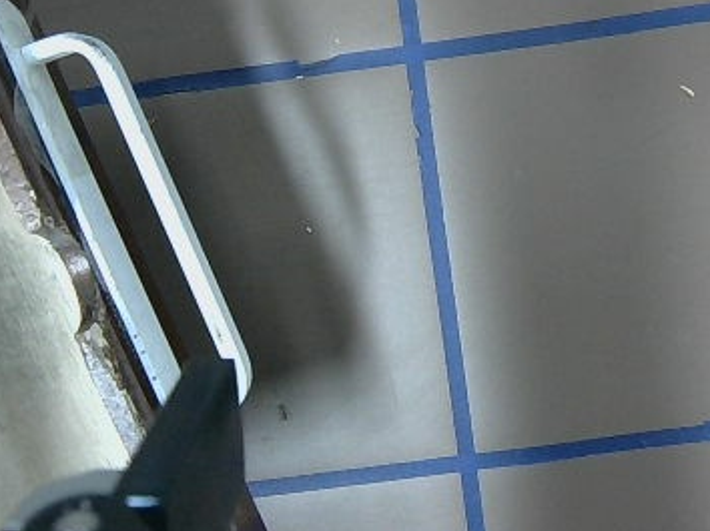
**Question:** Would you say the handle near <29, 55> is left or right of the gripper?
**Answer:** left

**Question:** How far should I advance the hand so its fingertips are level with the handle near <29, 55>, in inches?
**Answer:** 8 inches

